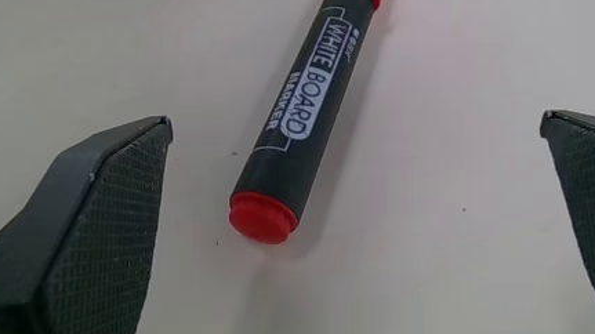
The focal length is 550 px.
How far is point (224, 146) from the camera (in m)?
0.153
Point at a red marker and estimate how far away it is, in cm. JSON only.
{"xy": [276, 180], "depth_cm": 12.5}
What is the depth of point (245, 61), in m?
0.173
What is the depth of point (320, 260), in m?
0.138
